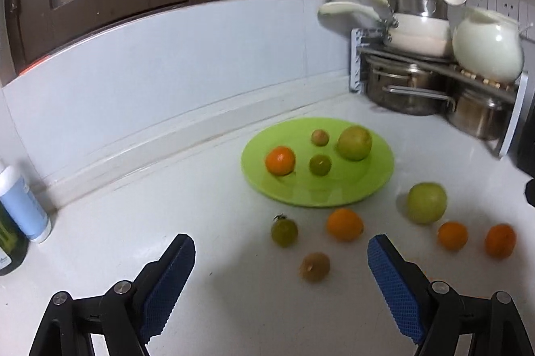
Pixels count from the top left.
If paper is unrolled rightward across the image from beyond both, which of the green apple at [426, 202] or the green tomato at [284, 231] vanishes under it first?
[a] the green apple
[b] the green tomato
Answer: b
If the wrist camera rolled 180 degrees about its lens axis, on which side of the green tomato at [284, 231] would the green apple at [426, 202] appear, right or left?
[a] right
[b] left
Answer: b
